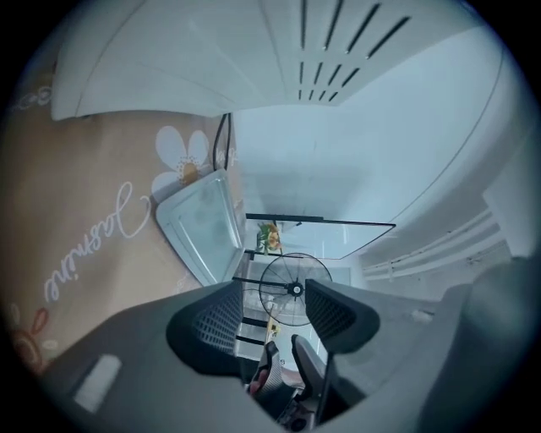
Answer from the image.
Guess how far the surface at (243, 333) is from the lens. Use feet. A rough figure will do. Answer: 7ft
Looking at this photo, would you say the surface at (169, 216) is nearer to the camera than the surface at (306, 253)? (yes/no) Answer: yes
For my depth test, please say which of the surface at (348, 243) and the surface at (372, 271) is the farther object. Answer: the surface at (372, 271)
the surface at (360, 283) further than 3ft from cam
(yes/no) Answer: yes
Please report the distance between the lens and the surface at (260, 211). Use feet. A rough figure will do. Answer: 5ft
